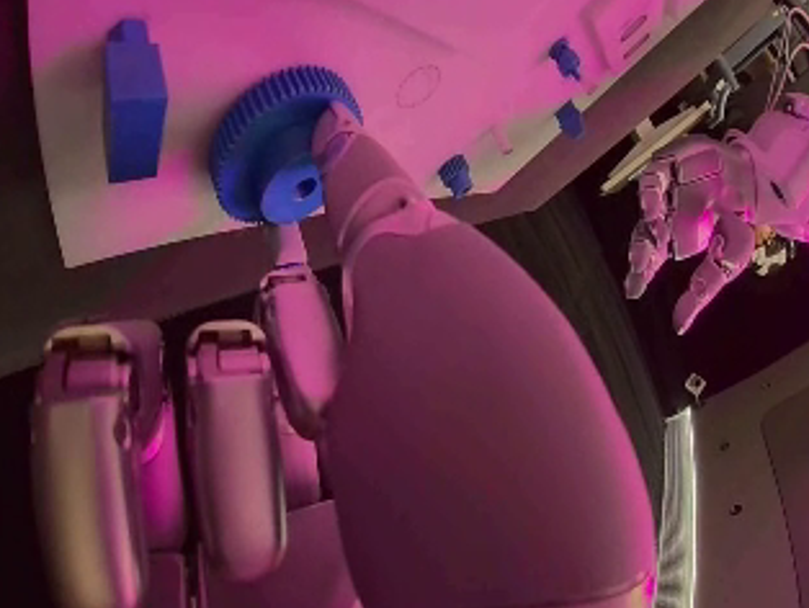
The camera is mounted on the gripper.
1. From where this photo was taken, how far away is the blue block? [centimeters]
5.9 centimeters
2. What's the overall length of the blue block? [centimeters]
3.3 centimeters
